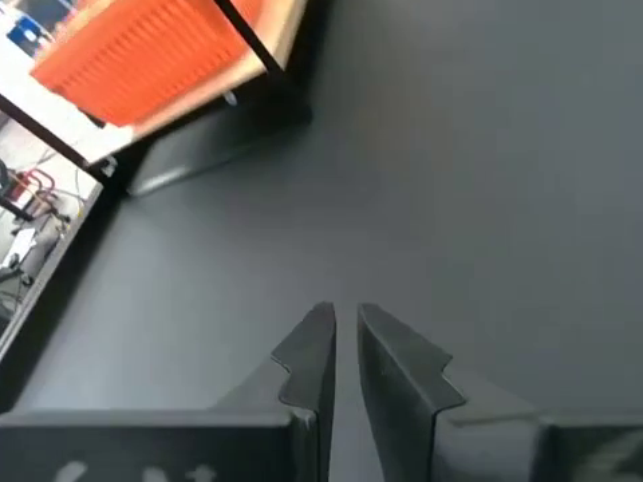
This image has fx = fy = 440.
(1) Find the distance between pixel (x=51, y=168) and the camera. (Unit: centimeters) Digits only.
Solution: 393
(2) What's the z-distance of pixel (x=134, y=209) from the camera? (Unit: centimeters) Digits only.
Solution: 36
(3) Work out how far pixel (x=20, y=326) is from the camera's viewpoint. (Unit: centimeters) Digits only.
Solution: 31
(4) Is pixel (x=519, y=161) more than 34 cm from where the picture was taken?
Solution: no
